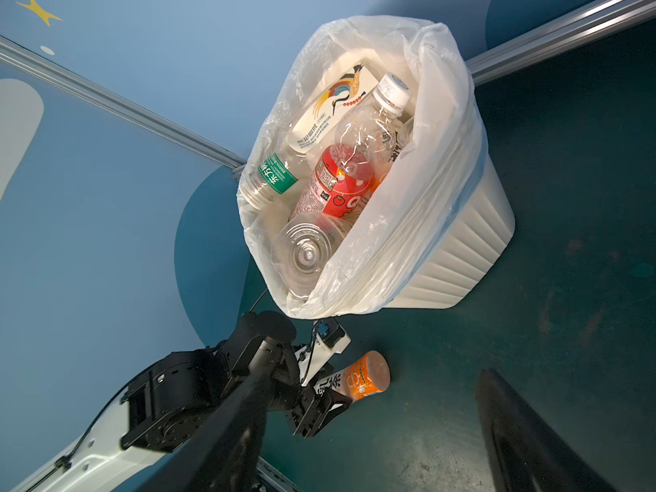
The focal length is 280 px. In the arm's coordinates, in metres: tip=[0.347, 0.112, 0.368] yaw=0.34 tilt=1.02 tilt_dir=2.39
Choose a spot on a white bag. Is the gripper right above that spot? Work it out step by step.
White bag: at (416, 203)
Going straight down, the gripper lands at: (528, 370)
Error right in the image ≈ -0.010 m
Error up in the image ≈ 0.104 m
Image right, in the arm's axes = (cos(yaw), sin(yaw)) = (cos(0.34), sin(0.34)) = (0.943, 0.333)
Image up, in the arm's axes = (-sin(yaw), cos(yaw)) = (-0.333, 0.943)
Move = error right × image right + error up × image up = -0.010 × (0.943, 0.333) + 0.104 × (-0.333, 0.943) = (-0.044, 0.095) m
Target = tip + move = (0.347, 0.112) + (-0.044, 0.095) = (0.303, 0.207) m
Distance to move = √((-0.044)² + 0.095²) = 0.105 m
Lined up (within 0.02 m)? 0.105 ≥ 0.02, so no
